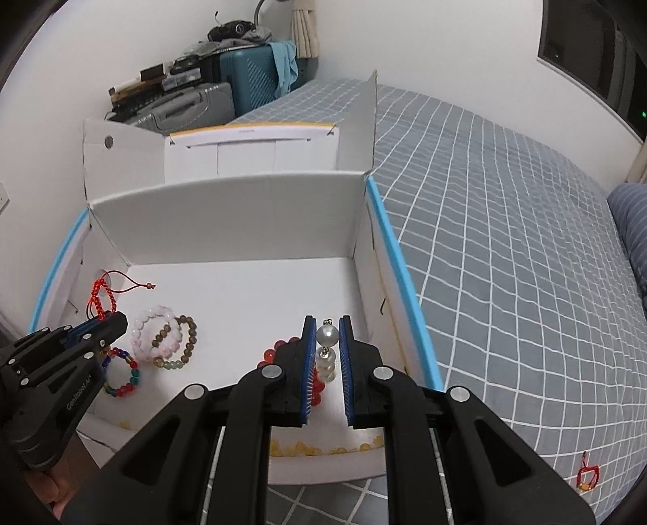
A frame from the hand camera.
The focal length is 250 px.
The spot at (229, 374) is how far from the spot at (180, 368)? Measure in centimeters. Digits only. 5.6
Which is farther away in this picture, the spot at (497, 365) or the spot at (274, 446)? spot at (497, 365)
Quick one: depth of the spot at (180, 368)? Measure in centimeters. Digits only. 20.5
